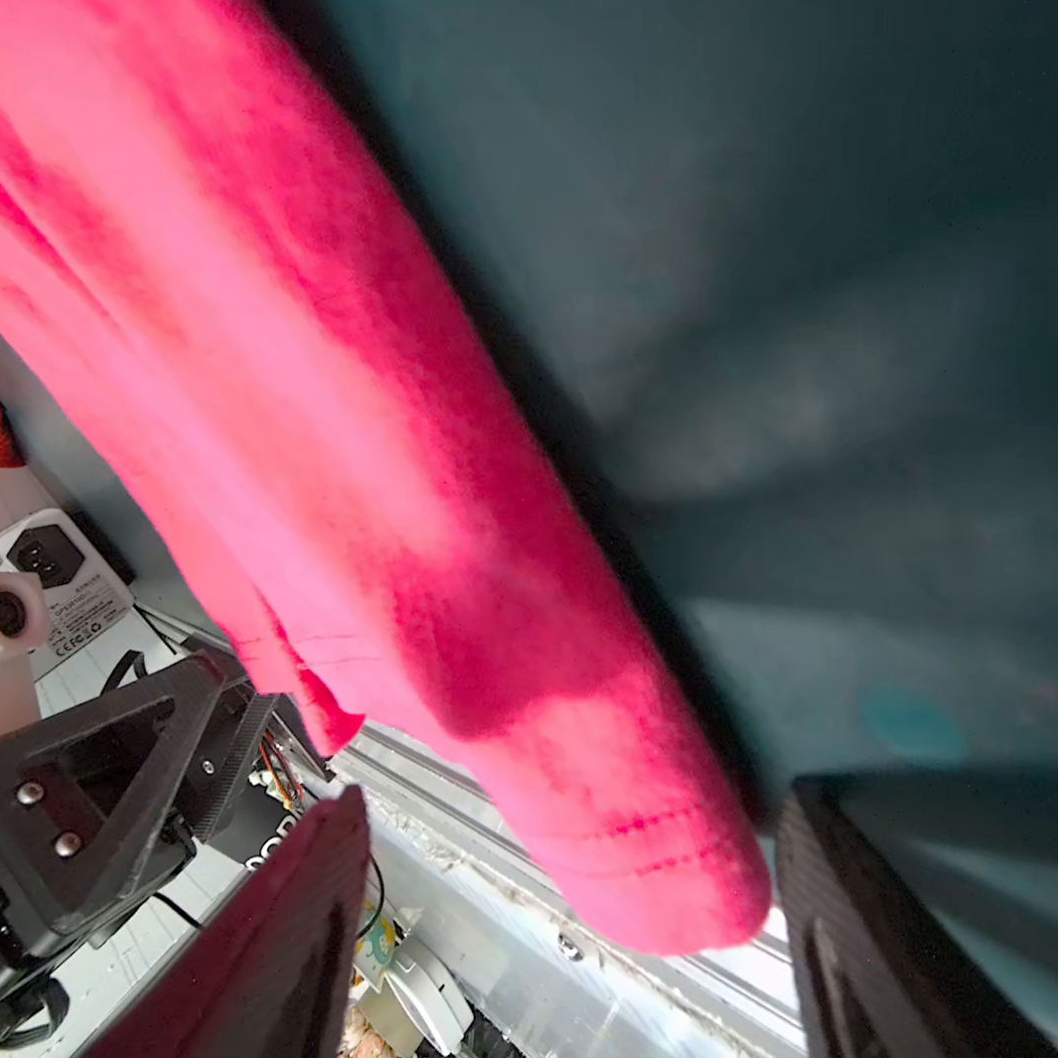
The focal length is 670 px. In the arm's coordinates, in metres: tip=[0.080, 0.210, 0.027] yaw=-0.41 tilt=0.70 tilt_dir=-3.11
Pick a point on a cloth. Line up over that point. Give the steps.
Cloth: at (45, 64)
Where the gripper would land: (638, 716)
Gap right in the image ≈ -0.075 m
Gap up in the image ≈ 0.082 m
Image right, in the arm's axes = (cos(yaw), sin(yaw)) = (cos(-0.41), sin(-0.41)) = (0.917, -0.399)
Image up, in the arm's axes = (-sin(yaw), cos(yaw)) = (0.399, 0.917)
Move = gap right · image right + gap up · image up = -0.075 · (0.917, -0.399) + 0.082 · (0.399, 0.917) = (-0.036, 0.105) m
Goal = tip + move = (0.080, 0.210) + (-0.036, 0.105) = (0.044, 0.315) m
Distance to move = √((-0.036)² + 0.105²) = 0.111 m
Already lined up (within 0.02 m)? 0.111 ≥ 0.02, so no
